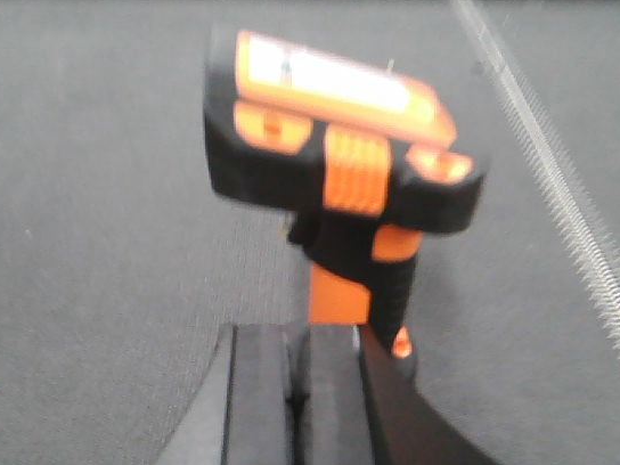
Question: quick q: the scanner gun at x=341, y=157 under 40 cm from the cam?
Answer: Yes

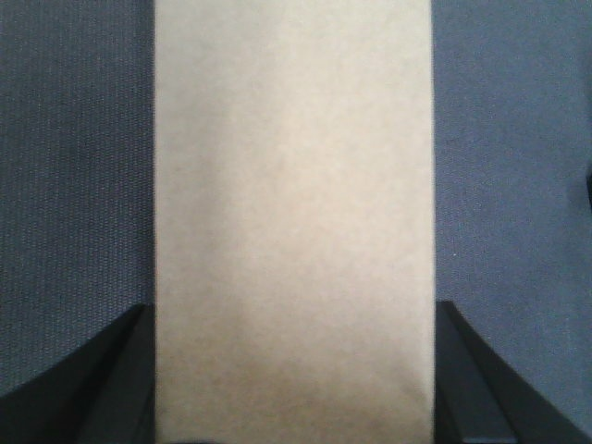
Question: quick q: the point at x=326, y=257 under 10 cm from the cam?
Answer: Yes

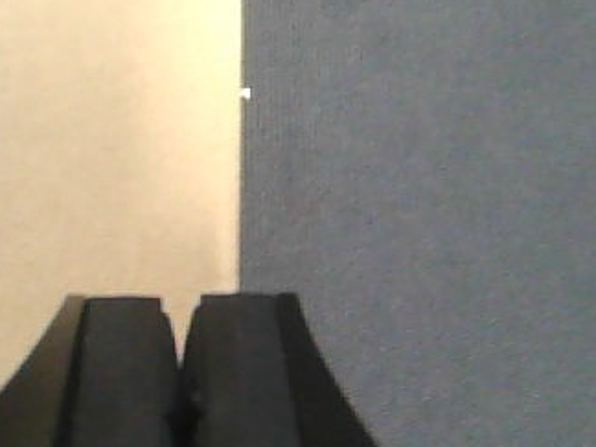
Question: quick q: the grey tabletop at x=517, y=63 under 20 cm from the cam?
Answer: No

